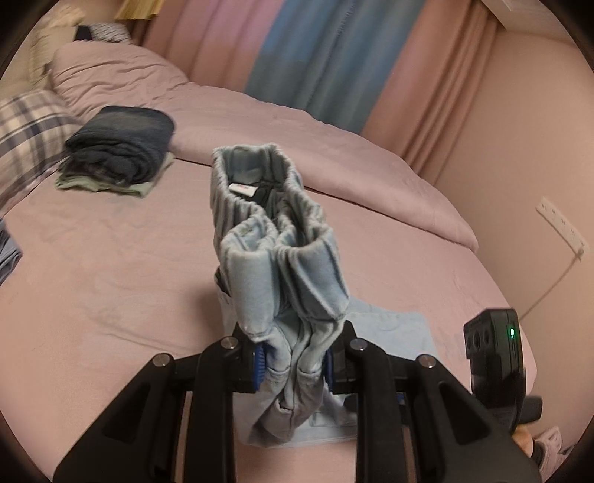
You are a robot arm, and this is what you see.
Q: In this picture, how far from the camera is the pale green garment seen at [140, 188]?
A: Estimated at 341 mm.
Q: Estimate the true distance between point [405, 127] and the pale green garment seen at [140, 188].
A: approx 1496 mm
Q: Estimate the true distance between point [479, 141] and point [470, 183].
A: Straight line: 321 mm.
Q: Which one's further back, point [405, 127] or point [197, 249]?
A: That would be point [405, 127].
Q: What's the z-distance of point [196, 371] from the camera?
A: 60 mm or so.
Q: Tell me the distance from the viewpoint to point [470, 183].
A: Looks like 1152 mm.
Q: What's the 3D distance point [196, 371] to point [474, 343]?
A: Just about 231 mm.
